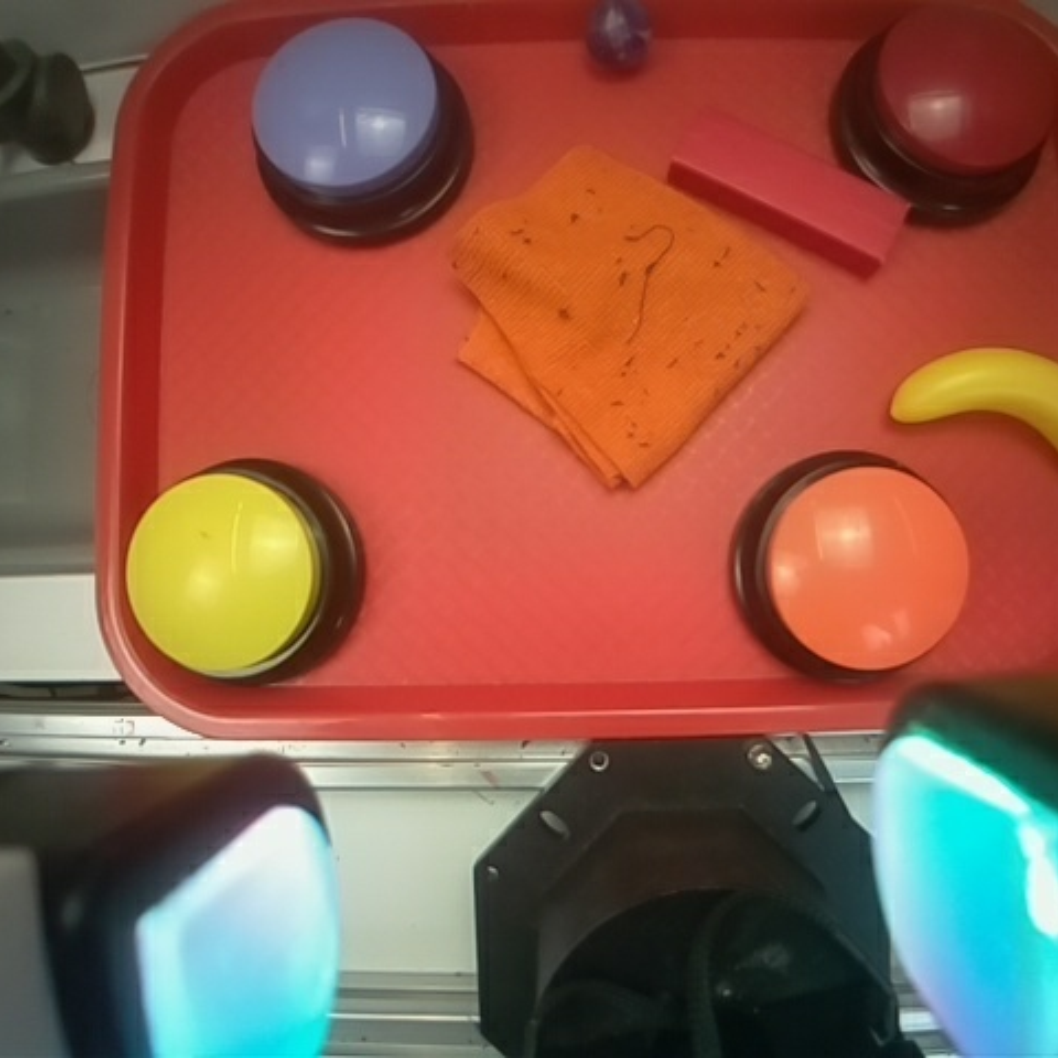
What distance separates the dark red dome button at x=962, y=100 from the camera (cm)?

26.3cm

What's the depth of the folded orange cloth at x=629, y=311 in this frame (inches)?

10.9in

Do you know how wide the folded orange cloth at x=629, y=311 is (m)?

0.113m

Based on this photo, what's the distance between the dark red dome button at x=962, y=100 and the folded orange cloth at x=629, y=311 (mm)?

150mm

